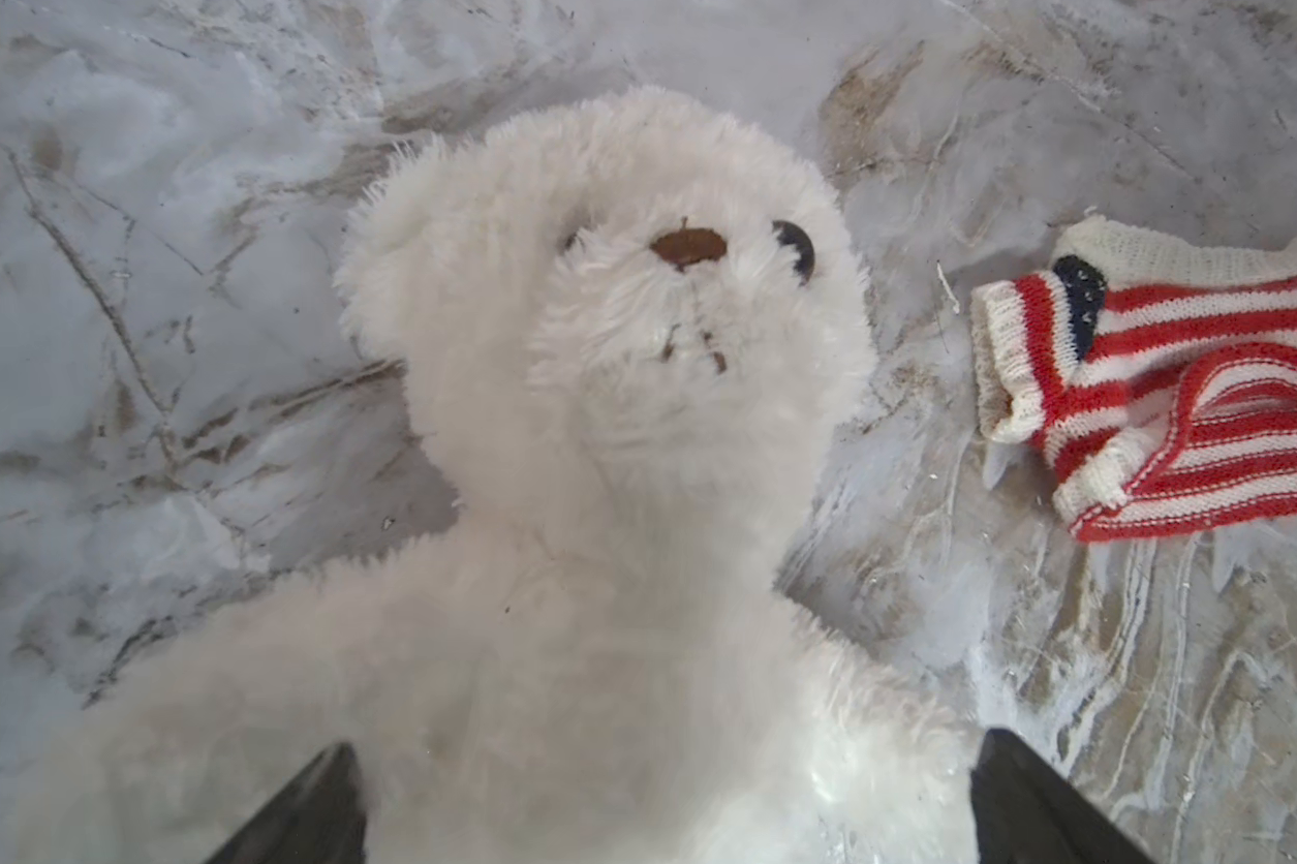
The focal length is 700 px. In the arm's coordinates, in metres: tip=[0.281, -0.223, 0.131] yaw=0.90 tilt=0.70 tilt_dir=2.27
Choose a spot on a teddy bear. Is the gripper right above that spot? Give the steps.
Teddy bear: pixel (620, 735)
Spot straight below the gripper: (623, 719)
Offset right in the picture ~ -0.001 m
Offset up in the picture ~ -0.002 m
Picture right, in the arm's axes = (cos(yaw), sin(yaw)) = (cos(0.90), sin(0.90)) = (0.622, 0.783)
Picture up, in the arm's axes = (-sin(yaw), cos(yaw)) = (-0.783, 0.622)
Move = offset right * picture right + offset up * picture up = -0.001 * (0.622, 0.783) + (-0.002) * (-0.783, 0.622) = (0.001, -0.002) m
Goal = tip + move = (0.281, -0.223) + (0.001, -0.002) = (0.282, -0.225) m
Distance to move = sqrt(0.001**2 + (-0.002)**2) = 0.002 m
Lined up (within 0.02 m)? 0.002 < 0.02, so yes
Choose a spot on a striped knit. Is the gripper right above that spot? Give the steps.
Striped knit: pixel (1212, 395)
Spot straight below the gripper: (623, 719)
Offset right in the picture ~ 0.218 m
Offset up in the picture ~ 0.080 m
Picture right, in the arm's axes = (cos(yaw), sin(yaw)) = (cos(0.90), sin(0.90)) = (0.622, 0.783)
Picture up, in the arm's axes = (-sin(yaw), cos(yaw)) = (-0.783, 0.622)
Move = offset right * picture right + offset up * picture up = 0.218 * (0.622, 0.783) + 0.080 * (-0.783, 0.622) = (0.073, 0.220) m
Goal = tip + move = (0.281, -0.223) + (0.073, 0.220) = (0.354, -0.003) m
Distance to move = sqrt(0.073**2 + 0.220**2) = 0.232 m
Lined up (within 0.02 m)? 0.232 >= 0.02, so no
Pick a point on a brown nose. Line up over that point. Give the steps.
Brown nose: pixel (689, 248)
Spot straight below the gripper: (623, 719)
Offset right in the picture ~ 0.009 m
Offset up in the picture ~ 0.081 m
Picture right, in the arm's axes = (cos(yaw), sin(yaw)) = (cos(0.90), sin(0.90)) = (0.622, 0.783)
Picture up, in the arm's axes = (-sin(yaw), cos(yaw)) = (-0.783, 0.622)
Move = offset right * picture right + offset up * picture up = 0.009 * (0.622, 0.783) + 0.081 * (-0.783, 0.622) = (-0.058, 0.057) m
Goal = tip + move = (0.281, -0.223) + (-0.058, 0.057) = (0.223, -0.166) m
Distance to move = sqrt((-0.058)**2 + 0.057**2) = 0.081 m
Lined up before moving (within 0.02 m)? 0.081 >= 0.02, so no
